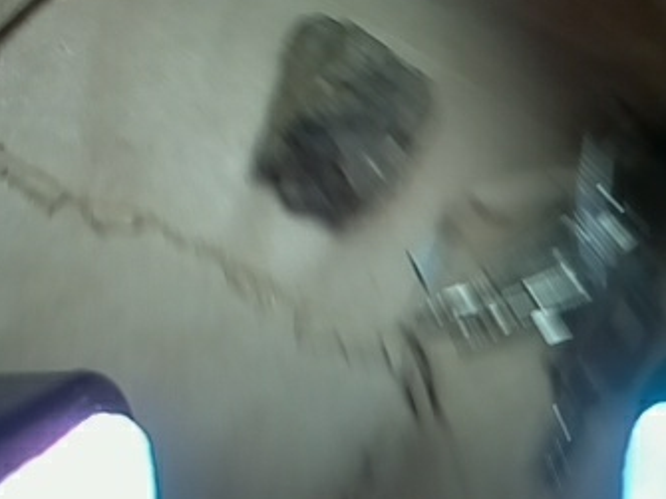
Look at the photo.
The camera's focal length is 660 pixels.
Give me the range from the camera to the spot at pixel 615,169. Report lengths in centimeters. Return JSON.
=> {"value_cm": 15.3}
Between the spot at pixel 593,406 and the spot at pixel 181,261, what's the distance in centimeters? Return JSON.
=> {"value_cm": 9.9}
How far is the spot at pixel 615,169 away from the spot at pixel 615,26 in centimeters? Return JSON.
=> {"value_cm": 3.4}
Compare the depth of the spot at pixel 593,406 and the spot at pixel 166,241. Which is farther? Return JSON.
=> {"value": "spot at pixel 593,406"}
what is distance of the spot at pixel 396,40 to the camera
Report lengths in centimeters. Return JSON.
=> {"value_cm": 14.5}
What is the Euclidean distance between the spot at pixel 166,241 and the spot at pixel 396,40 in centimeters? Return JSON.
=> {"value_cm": 6.7}
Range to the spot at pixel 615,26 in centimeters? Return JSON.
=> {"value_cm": 14.8}
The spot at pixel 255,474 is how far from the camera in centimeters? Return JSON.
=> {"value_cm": 13.4}
